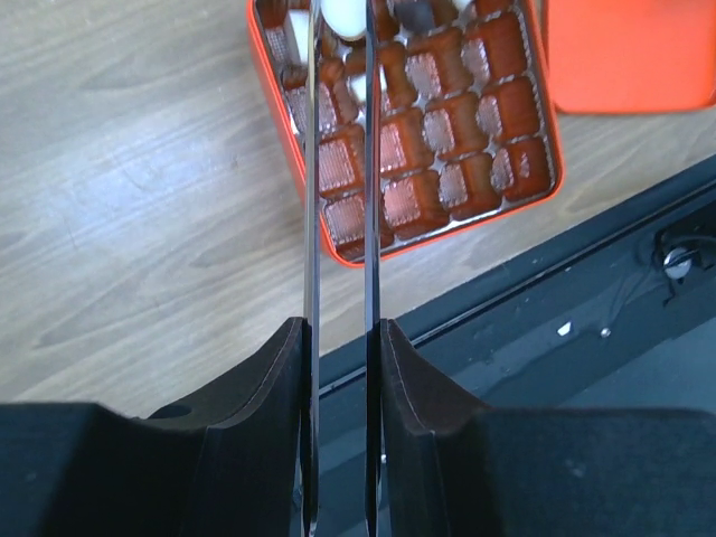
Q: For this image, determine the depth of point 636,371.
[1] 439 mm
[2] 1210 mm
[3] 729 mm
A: 1
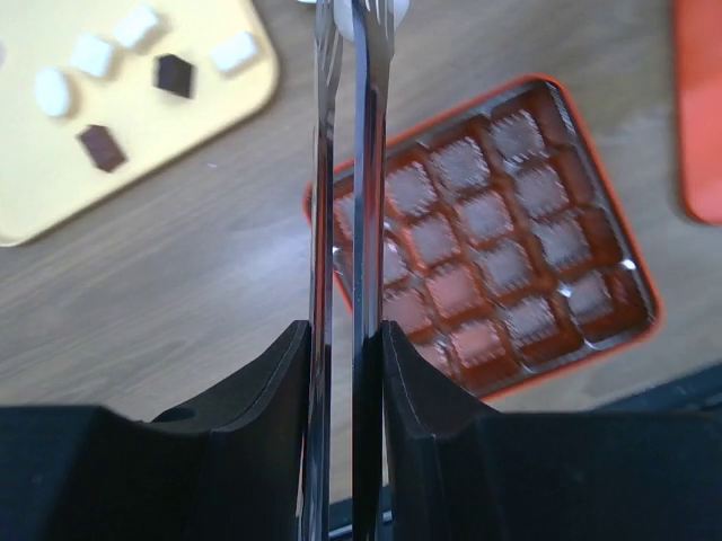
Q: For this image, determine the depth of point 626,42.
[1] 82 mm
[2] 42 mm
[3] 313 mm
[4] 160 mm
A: 3
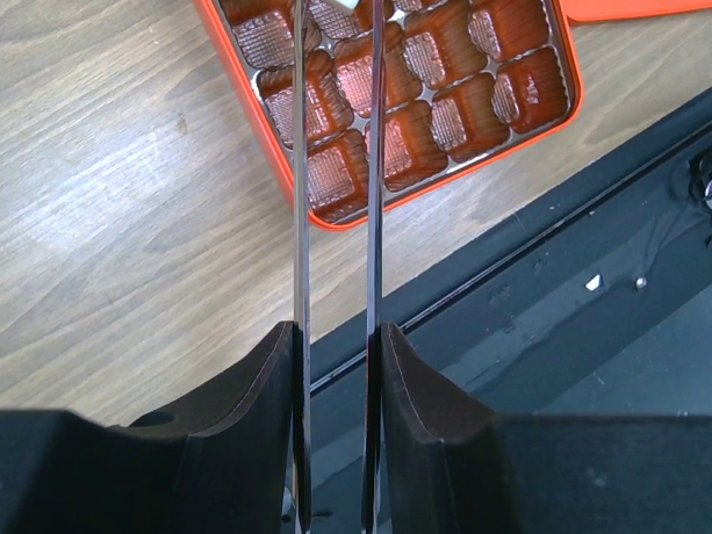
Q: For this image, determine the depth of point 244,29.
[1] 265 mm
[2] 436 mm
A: 1
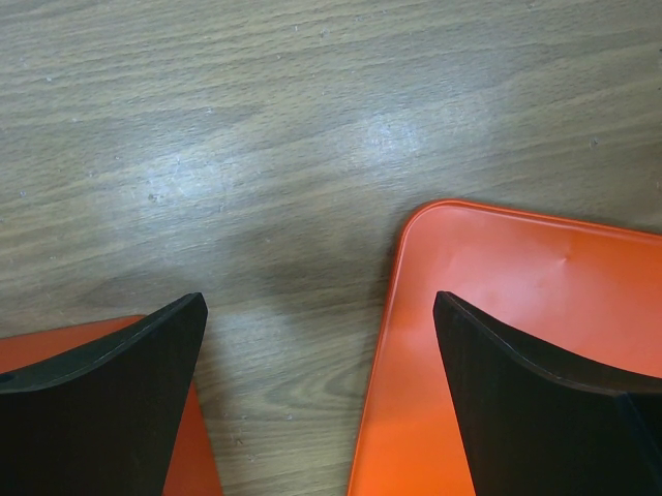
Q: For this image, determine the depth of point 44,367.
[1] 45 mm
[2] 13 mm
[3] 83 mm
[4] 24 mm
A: 3
